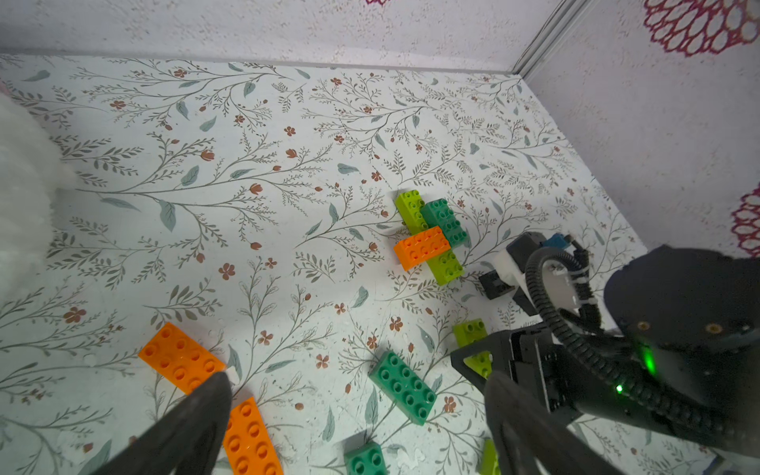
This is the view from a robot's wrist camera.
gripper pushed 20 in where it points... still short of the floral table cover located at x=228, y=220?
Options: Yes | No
No
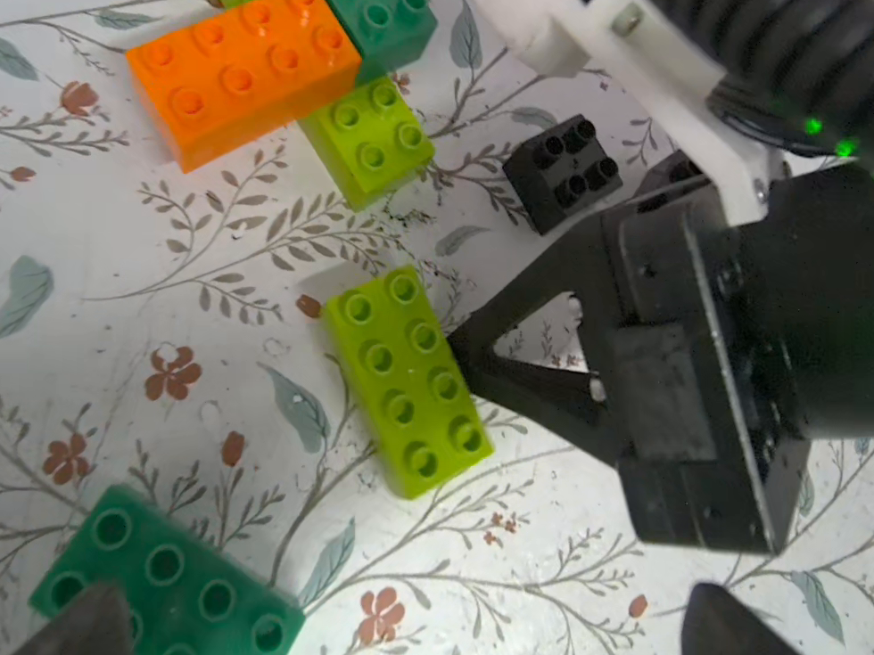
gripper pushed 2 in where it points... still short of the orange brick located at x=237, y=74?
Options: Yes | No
Yes
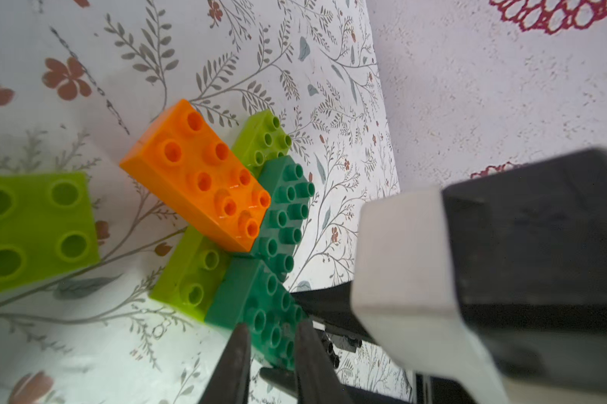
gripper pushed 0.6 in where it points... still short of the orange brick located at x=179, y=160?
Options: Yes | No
Yes
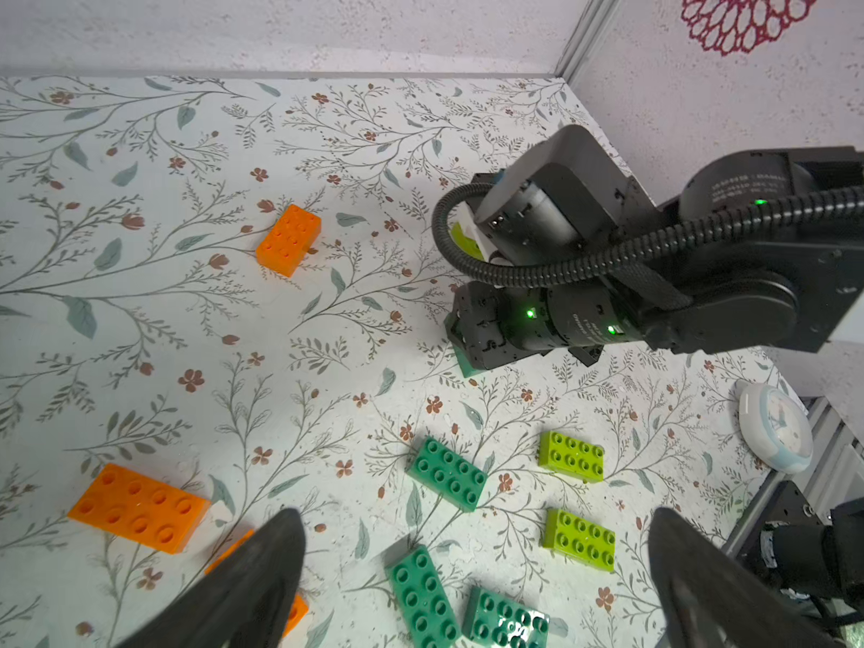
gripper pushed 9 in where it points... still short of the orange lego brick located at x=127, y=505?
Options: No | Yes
No
